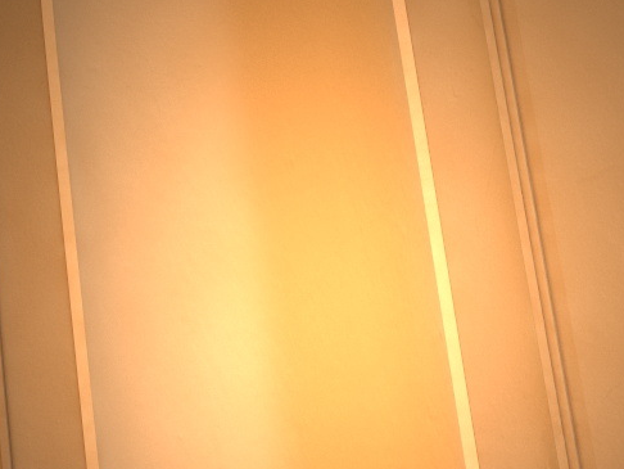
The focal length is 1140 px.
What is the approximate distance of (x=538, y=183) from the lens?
103 inches

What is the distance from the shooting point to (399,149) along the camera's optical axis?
3069 mm

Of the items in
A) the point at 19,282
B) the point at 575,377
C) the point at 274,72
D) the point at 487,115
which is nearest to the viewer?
the point at 575,377

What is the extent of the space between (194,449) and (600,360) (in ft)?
3.90

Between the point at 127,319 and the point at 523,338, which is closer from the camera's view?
the point at 523,338

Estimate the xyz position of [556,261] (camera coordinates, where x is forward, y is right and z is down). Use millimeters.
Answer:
(2557, 553, 61)

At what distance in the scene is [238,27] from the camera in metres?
3.47

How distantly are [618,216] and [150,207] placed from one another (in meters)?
1.35

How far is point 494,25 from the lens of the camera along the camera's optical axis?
270cm

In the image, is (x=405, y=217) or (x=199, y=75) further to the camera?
(x=199, y=75)

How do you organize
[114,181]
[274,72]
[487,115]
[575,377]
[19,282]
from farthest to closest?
1. [274,72]
2. [114,181]
3. [19,282]
4. [487,115]
5. [575,377]

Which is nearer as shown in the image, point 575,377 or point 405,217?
point 575,377

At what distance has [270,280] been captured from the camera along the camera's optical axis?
328cm

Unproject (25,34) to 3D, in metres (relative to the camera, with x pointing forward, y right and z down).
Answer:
(3.09, -0.76, -0.53)

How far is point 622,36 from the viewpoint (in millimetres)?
2560

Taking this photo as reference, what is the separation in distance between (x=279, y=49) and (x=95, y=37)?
54 cm

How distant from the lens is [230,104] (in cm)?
341

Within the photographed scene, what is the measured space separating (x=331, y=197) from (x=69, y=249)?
0.77 metres

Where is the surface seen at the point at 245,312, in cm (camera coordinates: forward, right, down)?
(326, -19, 23)

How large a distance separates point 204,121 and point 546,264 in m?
1.24

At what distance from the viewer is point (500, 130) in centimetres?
267

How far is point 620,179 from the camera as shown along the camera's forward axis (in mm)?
2513

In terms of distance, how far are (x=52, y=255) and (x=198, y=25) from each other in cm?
91
